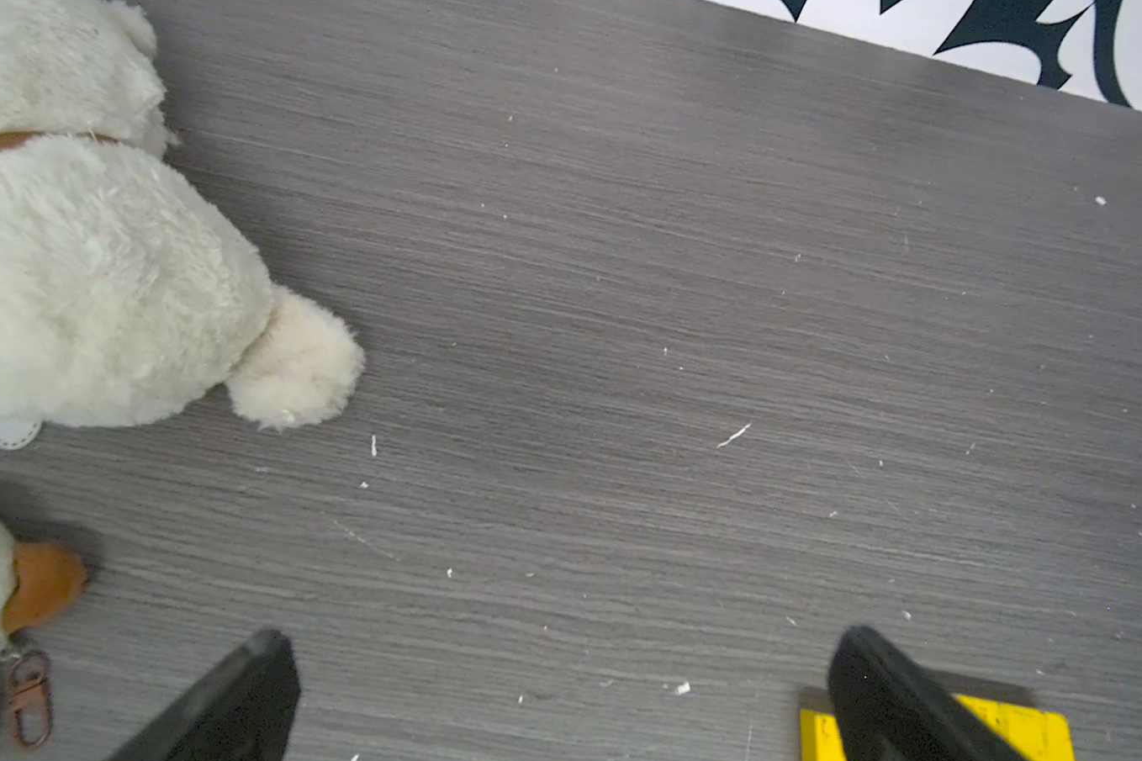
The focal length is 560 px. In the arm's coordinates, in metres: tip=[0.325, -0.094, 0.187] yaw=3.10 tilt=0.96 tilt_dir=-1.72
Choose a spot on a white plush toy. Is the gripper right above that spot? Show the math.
White plush toy: at (25, 276)
Going straight down, the gripper lands at: (487, 662)
Error right in the image: about -0.166 m
Error up in the image: about 0.108 m
Image right, in the arm's axes = (cos(yaw), sin(yaw)) = (cos(3.10), sin(3.10)) = (-0.999, 0.042)
Image up, in the arm's axes = (-sin(yaw), cos(yaw)) = (-0.042, -0.999)
Move = error right * image right + error up * image up = -0.166 * (-0.999, 0.042) + 0.108 * (-0.042, -0.999) = (0.161, -0.115) m
Goal = tip + move = (0.325, -0.094) + (0.161, -0.115) = (0.486, -0.209) m
Distance to move = sqrt(0.161^2 + (-0.115)^2) = 0.198 m
Lined up (within 0.02 m)? 0.198 >= 0.02, so no
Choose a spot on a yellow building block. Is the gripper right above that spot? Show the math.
Yellow building block: at (1039, 731)
Going straight down, the gripper lands at: (487, 662)
Error right in the image: about 0.248 m
Error up in the image: about -0.028 m
Image right, in the arm's axes = (cos(yaw), sin(yaw)) = (cos(3.10), sin(3.10)) = (-0.999, 0.042)
Image up, in the arm's axes = (-sin(yaw), cos(yaw)) = (-0.042, -0.999)
Move = error right * image right + error up * image up = 0.248 * (-0.999, 0.042) + (-0.028) * (-0.042, -0.999) = (-0.247, 0.038) m
Goal = tip + move = (0.325, -0.094) + (-0.247, 0.038) = (0.078, -0.056) m
Distance to move = sqrt((-0.247)^2 + 0.038^2) = 0.250 m
Lined up (within 0.02 m)? 0.250 >= 0.02, so no
